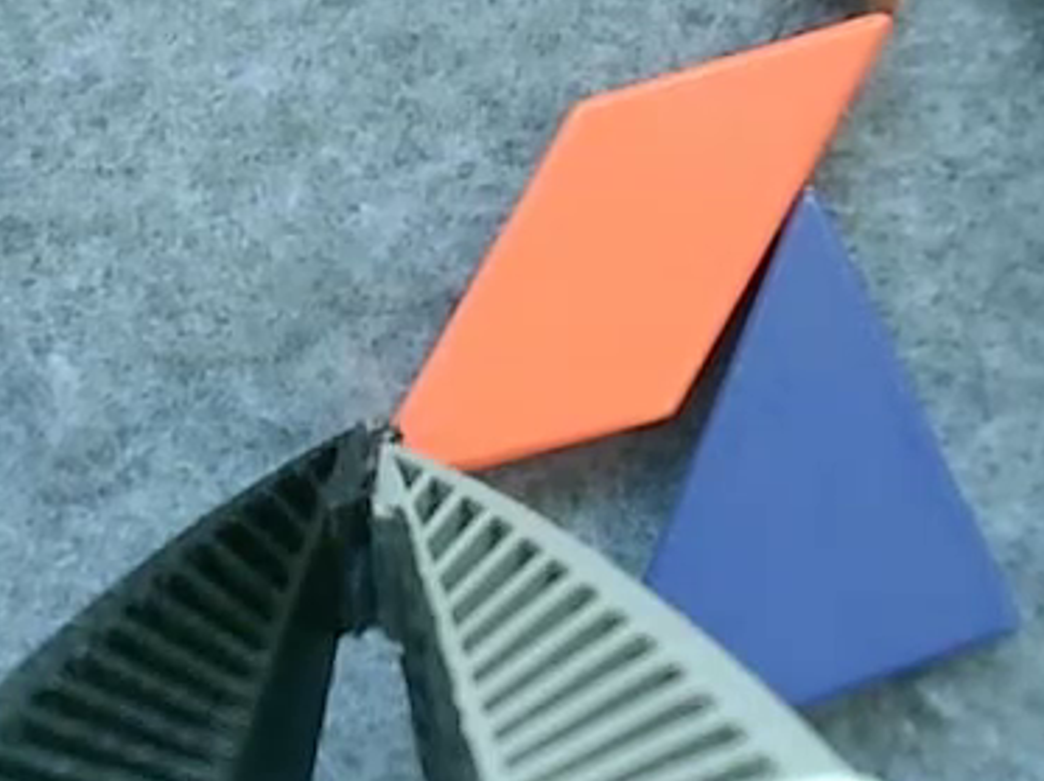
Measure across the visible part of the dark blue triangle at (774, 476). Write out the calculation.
Actual size ≈ 2.8 cm
Edge pixels: (665, 529), (923, 406)
Size in pixels = √((923 − 665)² + (529 − 406)²) = 286 px
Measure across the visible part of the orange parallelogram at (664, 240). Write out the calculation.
Actual size ≈ 2.5 cm
Edge pixels: (536, 168), (746, 286)
Size in pixels = √((746 − 536)² + (286 − 168)²) = 241 px
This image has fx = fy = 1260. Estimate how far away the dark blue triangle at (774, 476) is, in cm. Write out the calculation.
Distance = focal length × actual size / size in pixels = 1260 × 2.8 / 286 = 12.3 cm
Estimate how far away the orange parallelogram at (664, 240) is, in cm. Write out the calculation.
Distance = focal length × actual size / size in pixels = 1260 × 2.5 / 241 = 13.1 cm
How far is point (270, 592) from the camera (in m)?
0.104
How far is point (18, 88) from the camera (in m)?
0.160
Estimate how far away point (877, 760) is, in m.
0.128
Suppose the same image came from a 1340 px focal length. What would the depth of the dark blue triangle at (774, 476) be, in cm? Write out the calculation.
Distance = focal length × actual size / size in pixels = 1340 × 2.8 / 286 = 13.1 cm
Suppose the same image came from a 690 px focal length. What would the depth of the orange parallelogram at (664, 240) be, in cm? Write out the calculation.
Distance = focal length × actual size / size in pixels = 690 × 2.5 / 241 = 7.2 cm
